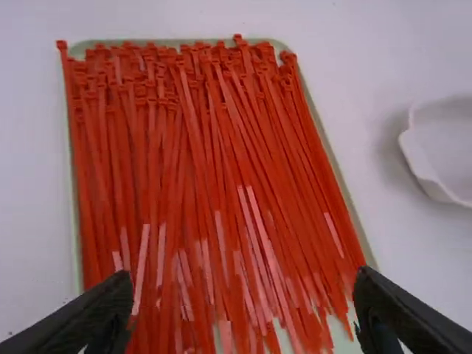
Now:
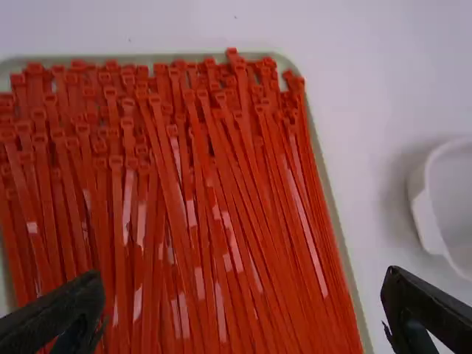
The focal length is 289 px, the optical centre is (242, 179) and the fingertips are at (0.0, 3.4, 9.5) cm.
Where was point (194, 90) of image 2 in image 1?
[210, 60]
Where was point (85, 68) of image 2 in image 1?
[133, 48]
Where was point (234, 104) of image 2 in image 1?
[240, 69]
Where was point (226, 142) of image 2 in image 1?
[234, 93]
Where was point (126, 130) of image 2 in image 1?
[159, 82]
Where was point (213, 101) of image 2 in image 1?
[223, 66]
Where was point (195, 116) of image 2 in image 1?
[210, 76]
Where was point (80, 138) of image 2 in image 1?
[128, 86]
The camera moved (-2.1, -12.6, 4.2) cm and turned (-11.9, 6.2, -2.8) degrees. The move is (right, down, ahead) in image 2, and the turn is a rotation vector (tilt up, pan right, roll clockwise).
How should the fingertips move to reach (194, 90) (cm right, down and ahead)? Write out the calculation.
Same point in image 1: (210, 60)
Lens distortion: small
Without the rotation = (210, 60) rotated by (11.9, -6.2, 2.8) degrees = (180, -24)
Disparity in y = -24 - 90 = -114 px
Pixels from centre = -24 - 179 = -203 px
Depth = (focal length * move down - pixels from centre * move ahead) / disparity = (289 * (-12.6) - (-203) * 4.2) / (-114) = (-3641.4 - (-852.6)) / (-114) = -2788.8 / (-114) = 24.5 cm
Right of the camera = (x - centre x) * depth / focal length = (194 - 242) * 24.5 / 289 = -4.1 cm
Down from the camera = (y - centre y) * depth / focal length = (90 - 179) * 24.5 / 289 = -7.5 cm
From the fingertips = (right, down, depth) - fingertips = (-4.1, -7.5, 24.5) - (0.0, 3.4, 9.5) = (-4.1, -10.9, 15.0) cm
Would closing now pinch that exact spot? no
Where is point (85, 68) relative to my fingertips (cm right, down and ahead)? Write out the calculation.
Same point in image 1: (133, 48)
Lens distortion: small
Without the rotation = (133, 48) rotated by (11.9, -6.2, 2.8) degrees = (87, -50)
Disparity in y = -50 - 68 = -118 px
Pixels from centre = -50 - 179 = -229 px
Depth = (focal length * move down - pixels from centre * move ahead) / disparity = (289 * (-12.6) - (-229) * 4.2) / (-118) = (-3641.4 - (-961.8)) / (-118) = -2679.6 / (-118) = 22.7 cm
Right of the camera ~ -12.5 cm
Down from the camera ~ -8.8 cm
From the fingertips = (right, down, depth) - fingertips = (-12.5, -8.8, 22.7) - (0.0, 3.4, 9.5) = (-12.5, -12.2, 13.2) cm
Would closing now pinch that exact spot? no
